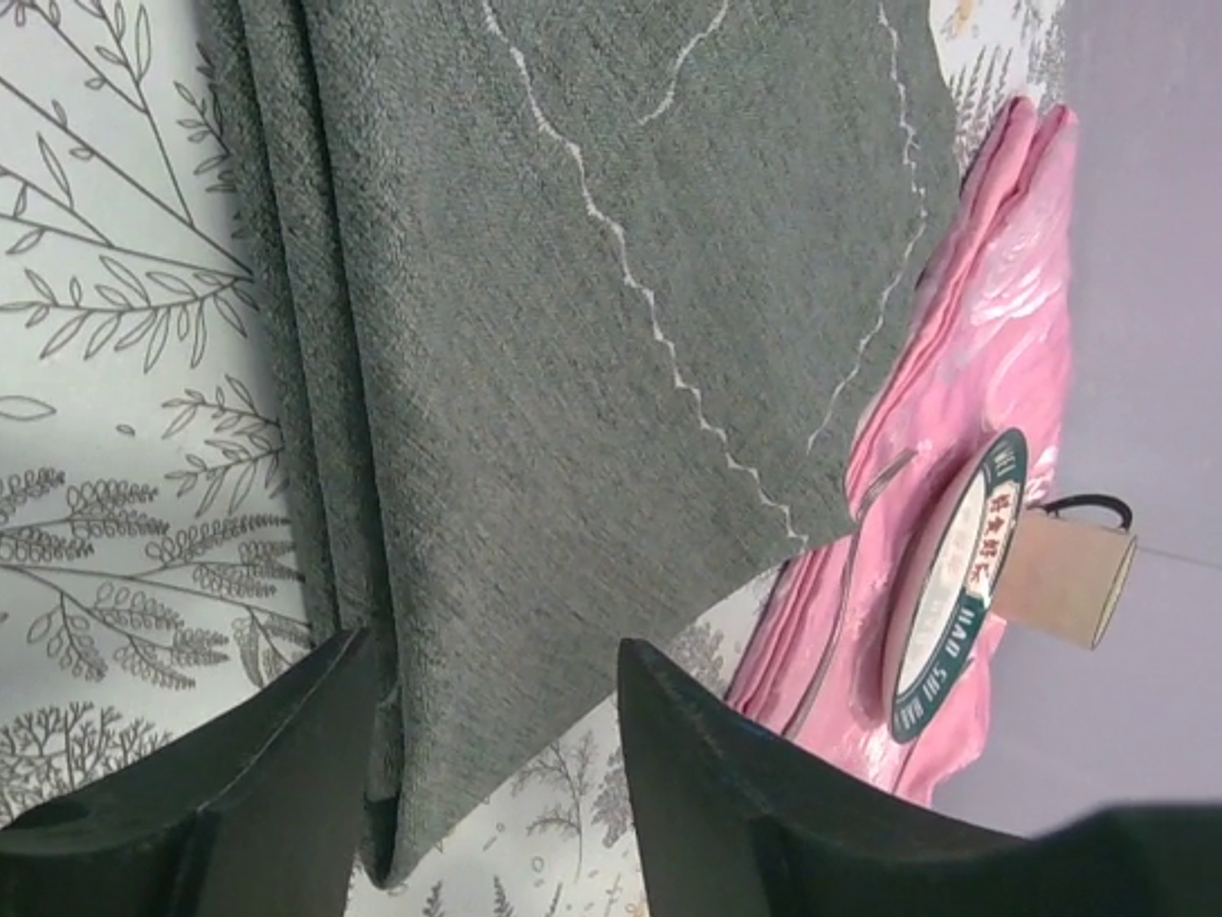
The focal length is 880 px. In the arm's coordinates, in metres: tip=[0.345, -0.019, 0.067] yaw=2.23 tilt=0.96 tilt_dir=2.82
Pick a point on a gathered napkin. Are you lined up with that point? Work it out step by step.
Gathered napkin: at (591, 257)
Where the gripper would land, going straight down: (352, 592)
Error right in the image ≈ 0.075 m
Error up in the image ≈ 0.057 m
Image right, in the arm's axes = (cos(yaw), sin(yaw)) = (cos(2.23), sin(2.23)) = (-0.612, 0.790)
Image up, in the arm's axes = (-sin(yaw), cos(yaw)) = (-0.790, -0.612)
Move = error right × image right + error up × image up = 0.075 × (-0.612, 0.790) + 0.057 × (-0.790, -0.612) = (-0.091, 0.024) m
Target = tip + move = (0.345, -0.019) + (-0.091, 0.024) = (0.254, 0.005) m
Length of the move = √((-0.091)² + 0.024²) = 0.094 m
Lined up (within 0.02 m)? 0.094 ≥ 0.02, so no
